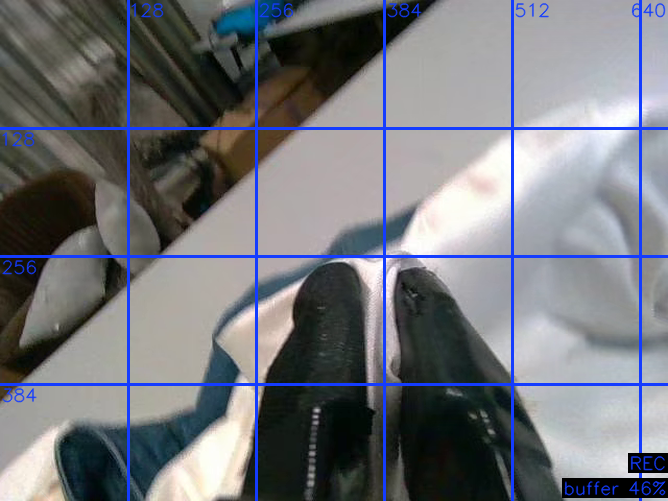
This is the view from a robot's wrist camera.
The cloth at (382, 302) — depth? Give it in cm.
8.1
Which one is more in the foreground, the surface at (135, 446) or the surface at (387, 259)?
surface at (387, 259)
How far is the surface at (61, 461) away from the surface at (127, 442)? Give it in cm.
2.8
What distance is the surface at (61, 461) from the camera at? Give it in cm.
19.5
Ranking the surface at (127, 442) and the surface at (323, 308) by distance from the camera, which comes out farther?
surface at (127, 442)
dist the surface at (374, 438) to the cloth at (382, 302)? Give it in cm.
2.6
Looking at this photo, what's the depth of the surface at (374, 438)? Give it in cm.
6.5
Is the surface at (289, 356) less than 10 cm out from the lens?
yep
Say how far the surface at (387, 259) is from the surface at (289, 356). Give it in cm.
3.7
